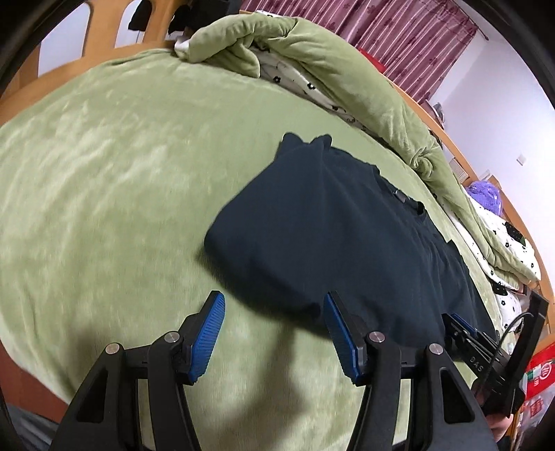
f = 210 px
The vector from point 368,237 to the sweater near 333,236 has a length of 0.041m.
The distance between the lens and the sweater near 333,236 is 0.178m.
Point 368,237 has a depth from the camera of 0.190m.
